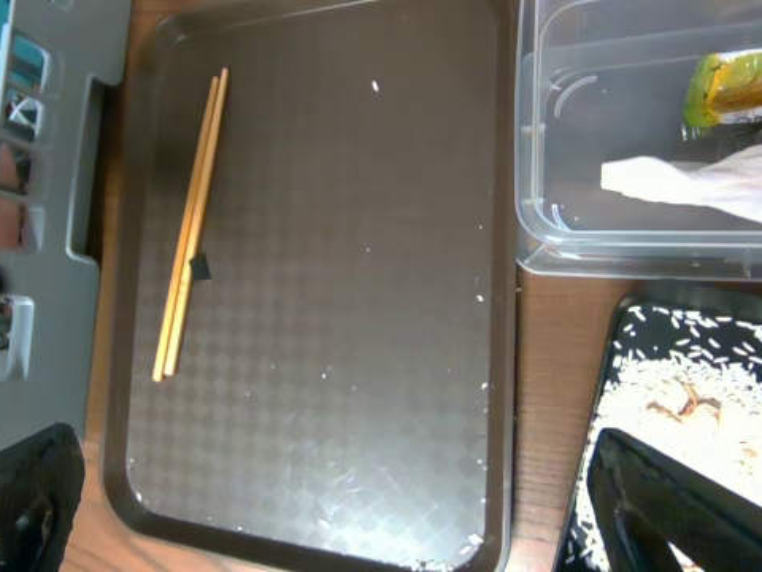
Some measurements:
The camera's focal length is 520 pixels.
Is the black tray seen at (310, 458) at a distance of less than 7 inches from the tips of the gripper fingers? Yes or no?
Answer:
No
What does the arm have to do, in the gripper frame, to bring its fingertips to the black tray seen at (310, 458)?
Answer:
Left: 0.5 inches, down: 7.1 inches, forward: 7.7 inches
